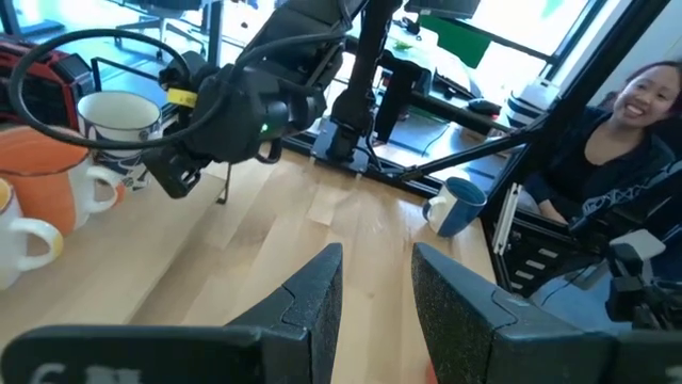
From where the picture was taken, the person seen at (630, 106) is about 1.24m away.
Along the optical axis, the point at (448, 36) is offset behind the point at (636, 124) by 1.84m.
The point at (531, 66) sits 3.26m from the camera.
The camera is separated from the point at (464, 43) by 3.10m.
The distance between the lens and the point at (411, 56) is 1.14m.
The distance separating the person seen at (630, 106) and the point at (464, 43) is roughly 2.14m.
